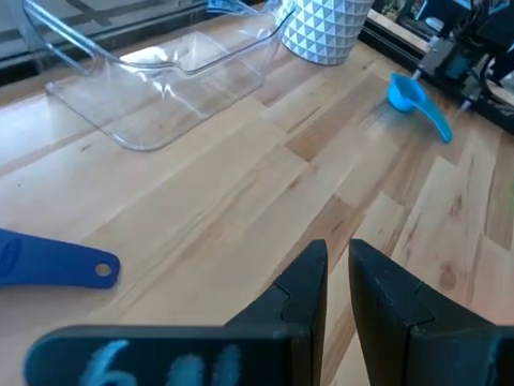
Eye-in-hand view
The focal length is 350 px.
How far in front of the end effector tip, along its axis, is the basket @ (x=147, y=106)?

29.7 centimeters

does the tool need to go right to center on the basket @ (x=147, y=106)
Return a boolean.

false

